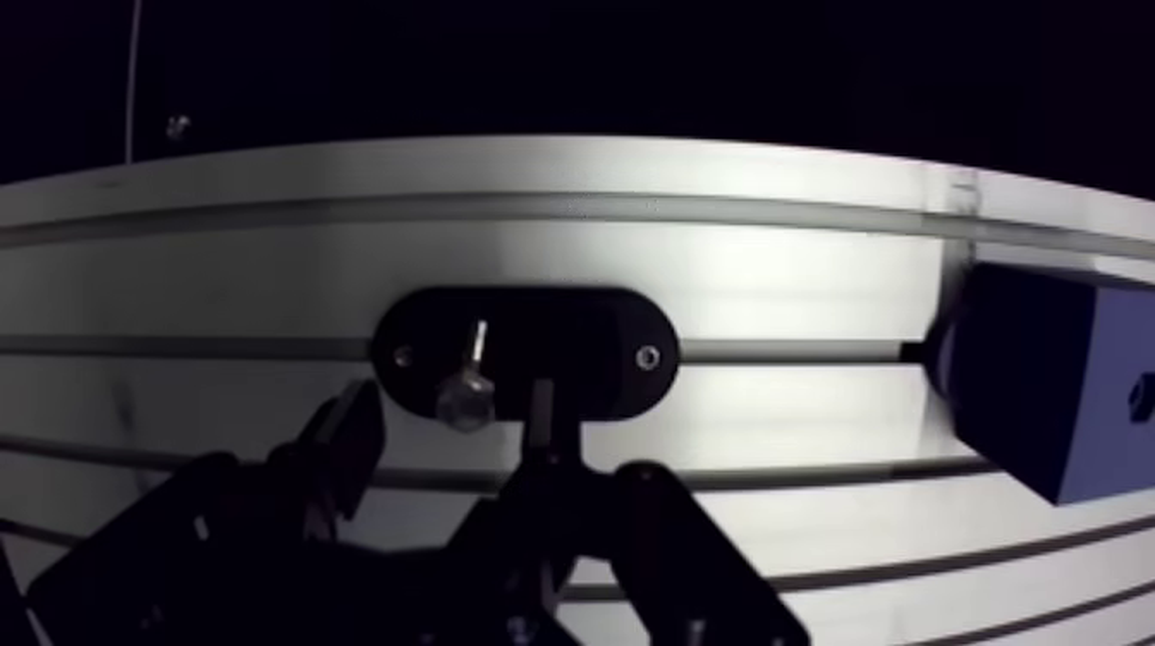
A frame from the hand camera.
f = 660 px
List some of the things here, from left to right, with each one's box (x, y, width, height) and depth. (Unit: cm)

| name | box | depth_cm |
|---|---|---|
| black oval plate | [371, 287, 310, 134] | 21.7 |
| metal key | [437, 320, 58, 113] | 17.8 |

